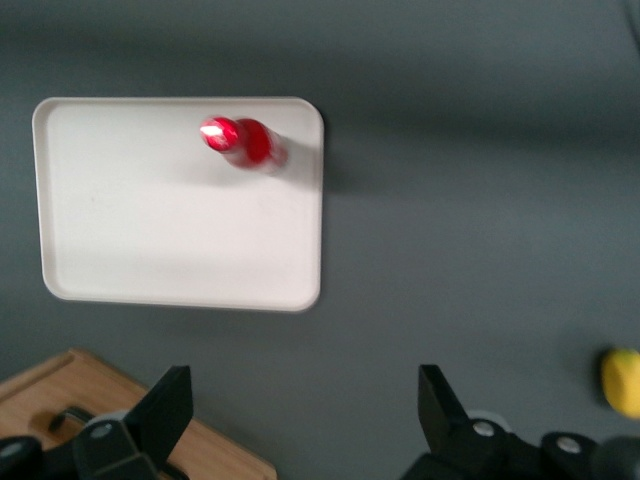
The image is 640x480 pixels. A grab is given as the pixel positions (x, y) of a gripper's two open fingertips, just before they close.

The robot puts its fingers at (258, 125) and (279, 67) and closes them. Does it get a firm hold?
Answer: No

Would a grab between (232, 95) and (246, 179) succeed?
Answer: Yes

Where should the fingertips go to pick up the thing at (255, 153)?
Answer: [[225, 169], [249, 114]]

